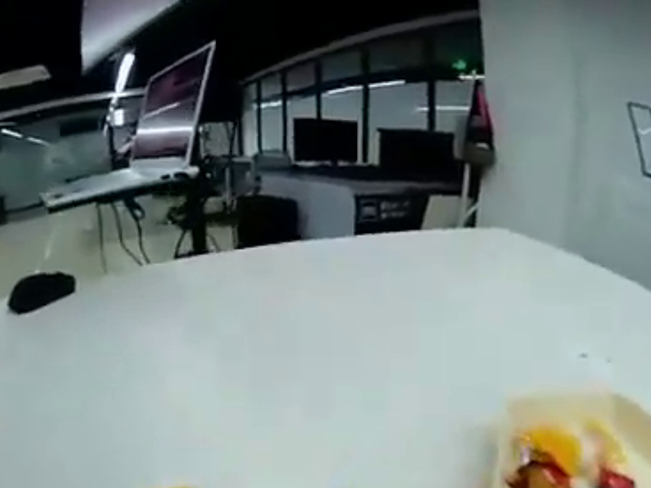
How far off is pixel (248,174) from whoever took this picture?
Looks like 486.0 centimeters.

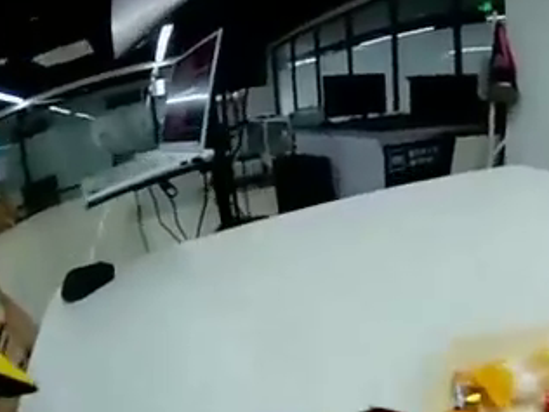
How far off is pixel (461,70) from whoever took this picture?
Looks like 301.4 centimeters.

